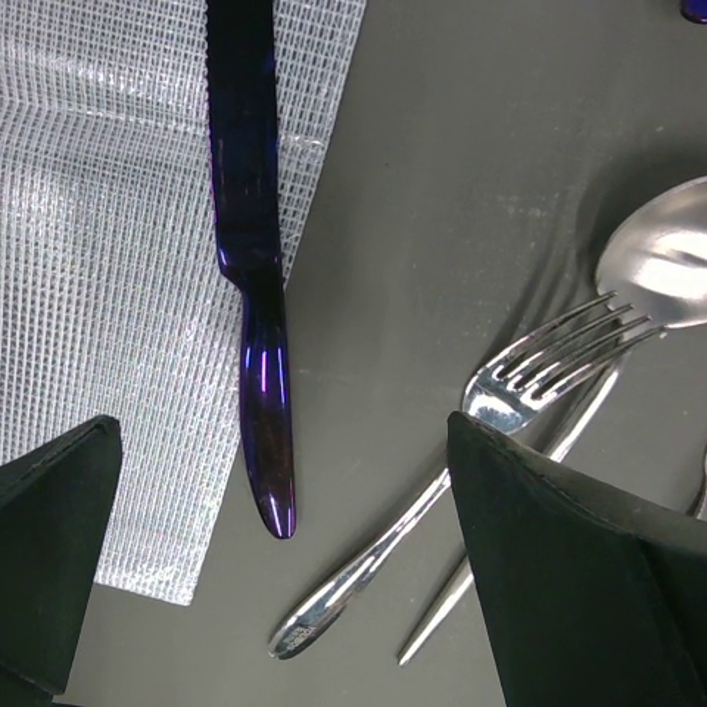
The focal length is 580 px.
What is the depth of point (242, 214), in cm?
16.6
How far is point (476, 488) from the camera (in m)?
0.127
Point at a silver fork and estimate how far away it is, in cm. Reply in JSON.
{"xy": [550, 361], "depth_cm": 18.2}
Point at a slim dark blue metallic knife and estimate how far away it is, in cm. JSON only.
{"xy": [242, 62], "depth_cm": 15.1}
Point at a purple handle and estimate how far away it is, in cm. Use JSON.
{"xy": [264, 352], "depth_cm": 18.4}
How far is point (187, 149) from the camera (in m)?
0.164
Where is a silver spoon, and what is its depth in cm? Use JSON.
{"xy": [670, 261], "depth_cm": 15.1}
